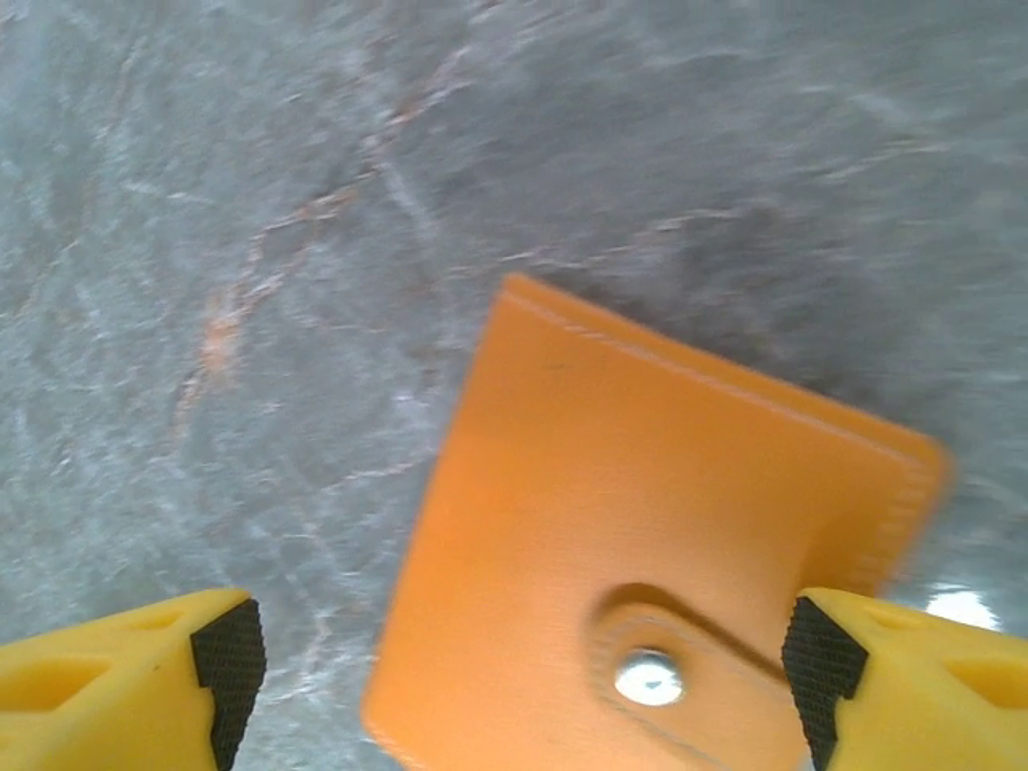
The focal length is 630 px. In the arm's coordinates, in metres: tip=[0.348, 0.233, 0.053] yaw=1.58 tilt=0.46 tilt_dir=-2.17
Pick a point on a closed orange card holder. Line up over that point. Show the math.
Closed orange card holder: at (643, 532)
Where the gripper would land: (563, 559)
Offset right in the image ≈ 0.014 m
Offset up in the image ≈ 0.007 m
Image right, in the arm's axes = (cos(yaw), sin(yaw)) = (cos(1.58), sin(1.58)) = (-0.009, 1.000)
Image up, in the arm's axes = (-sin(yaw), cos(yaw)) = (-1.000, -0.009)
Move = offset right × image right + offset up × image up = 0.014 × (-0.009, 1.000) + 0.007 × (-1.000, -0.009) = (-0.007, 0.014) m
New position = tip + move = (0.348, 0.233) + (-0.007, 0.014) = (0.341, 0.247) m
Distance to move = √((-0.007)² + 0.014²) = 0.016 m
Lined up already (within 0.02 m)? 0.016 < 0.02, so yes
